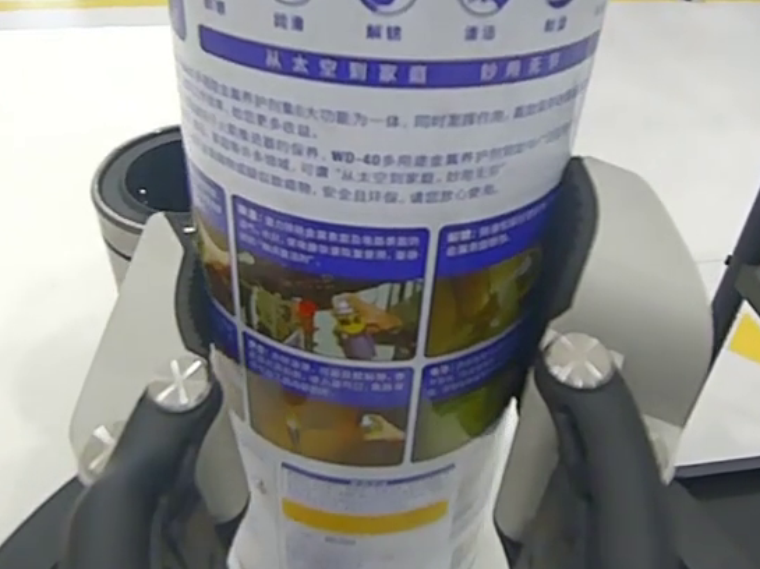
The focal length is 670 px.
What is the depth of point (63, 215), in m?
0.261
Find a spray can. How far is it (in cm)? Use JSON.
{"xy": [391, 181], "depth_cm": 8.2}
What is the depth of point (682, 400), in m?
0.086
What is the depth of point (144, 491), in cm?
7.4
